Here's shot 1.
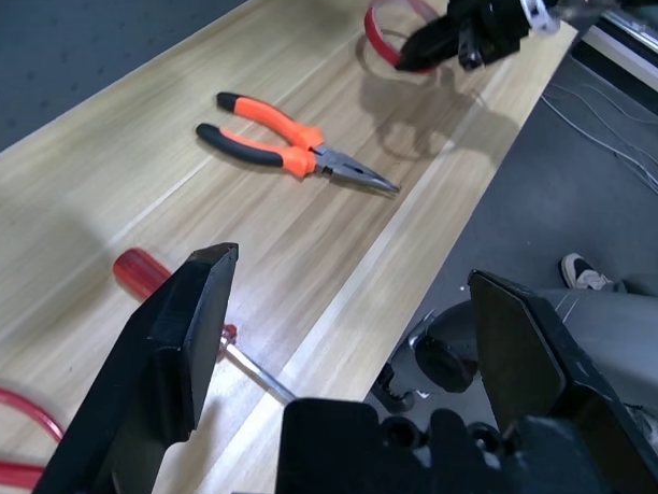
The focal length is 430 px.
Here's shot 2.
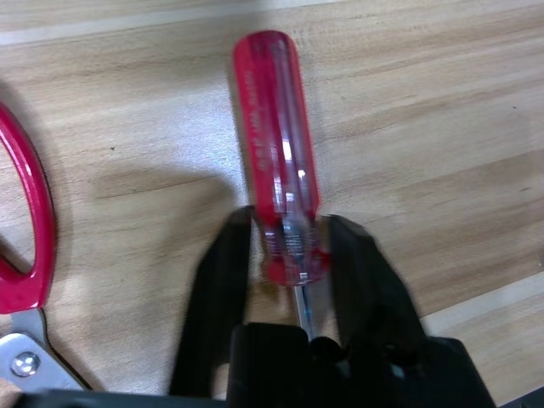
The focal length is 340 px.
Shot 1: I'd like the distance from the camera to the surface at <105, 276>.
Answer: 27.2 cm
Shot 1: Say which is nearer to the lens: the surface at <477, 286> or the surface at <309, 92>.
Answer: the surface at <477, 286>
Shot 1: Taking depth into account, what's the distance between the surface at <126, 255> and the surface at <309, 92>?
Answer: 21.7 cm
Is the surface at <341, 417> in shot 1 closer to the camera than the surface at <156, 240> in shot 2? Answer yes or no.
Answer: yes
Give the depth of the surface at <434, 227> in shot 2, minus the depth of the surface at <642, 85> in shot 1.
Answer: -141.4 cm
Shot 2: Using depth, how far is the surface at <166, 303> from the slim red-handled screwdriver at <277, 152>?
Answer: 6.5 cm
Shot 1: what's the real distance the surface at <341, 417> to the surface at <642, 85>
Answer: 197.8 cm
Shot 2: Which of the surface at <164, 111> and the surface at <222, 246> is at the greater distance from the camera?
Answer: the surface at <164, 111>
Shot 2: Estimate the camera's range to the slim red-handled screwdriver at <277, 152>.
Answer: 10.5 cm
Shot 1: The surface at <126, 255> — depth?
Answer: 27.0 cm
